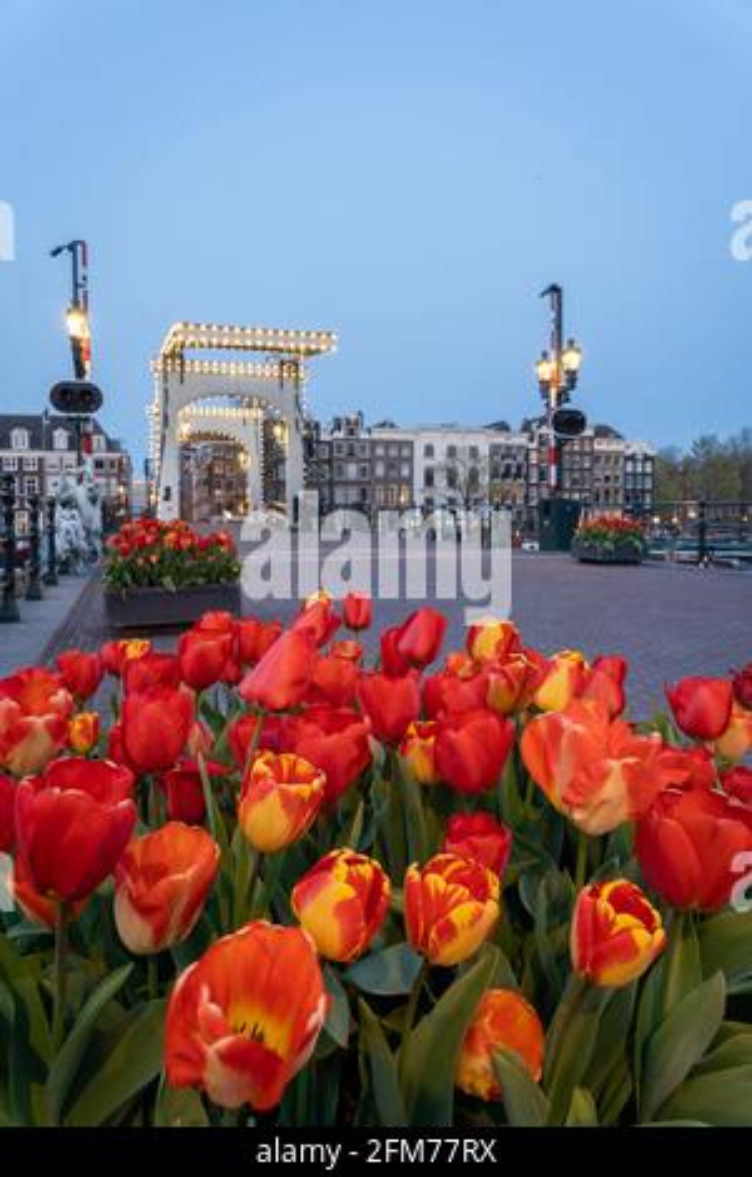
Operator: Would the orange tulip @ [246, 1017] go between two walls 50 mm apart? Return a boolean.
Robot: false
